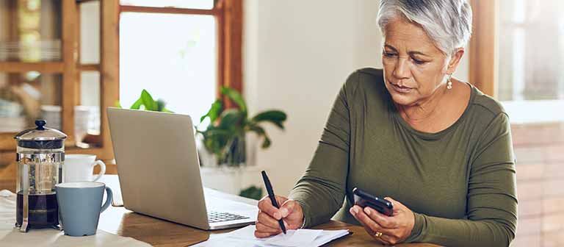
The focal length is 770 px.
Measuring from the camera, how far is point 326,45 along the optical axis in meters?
4.09

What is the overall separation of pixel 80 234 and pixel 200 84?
2.48m

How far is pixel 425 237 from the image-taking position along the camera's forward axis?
1701 mm

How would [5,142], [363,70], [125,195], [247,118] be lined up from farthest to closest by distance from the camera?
[247,118] → [5,142] → [363,70] → [125,195]

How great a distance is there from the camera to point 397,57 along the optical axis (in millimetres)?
1953

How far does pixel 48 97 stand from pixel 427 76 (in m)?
1.80

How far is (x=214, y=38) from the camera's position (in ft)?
13.3

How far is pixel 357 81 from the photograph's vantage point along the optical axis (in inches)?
88.4

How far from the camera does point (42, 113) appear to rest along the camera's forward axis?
125 inches

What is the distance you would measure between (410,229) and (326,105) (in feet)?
8.18

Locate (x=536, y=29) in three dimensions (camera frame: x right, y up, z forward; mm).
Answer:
(1117, 411, 3387)

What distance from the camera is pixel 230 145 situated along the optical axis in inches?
154

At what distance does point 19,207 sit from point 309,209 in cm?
67

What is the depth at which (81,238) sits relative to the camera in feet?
5.21

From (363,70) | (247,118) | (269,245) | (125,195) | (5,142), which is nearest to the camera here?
(269,245)

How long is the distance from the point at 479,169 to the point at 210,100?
2314 millimetres

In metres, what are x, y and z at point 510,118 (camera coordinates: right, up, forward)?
(1.03, 0.02, 3.47)

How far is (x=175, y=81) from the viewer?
13.1 feet

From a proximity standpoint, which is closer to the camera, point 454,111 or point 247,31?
point 454,111

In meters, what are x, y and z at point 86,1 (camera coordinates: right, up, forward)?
(-0.81, 0.51, 3.21)

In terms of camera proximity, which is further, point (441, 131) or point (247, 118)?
point (247, 118)

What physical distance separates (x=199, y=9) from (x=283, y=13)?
438mm
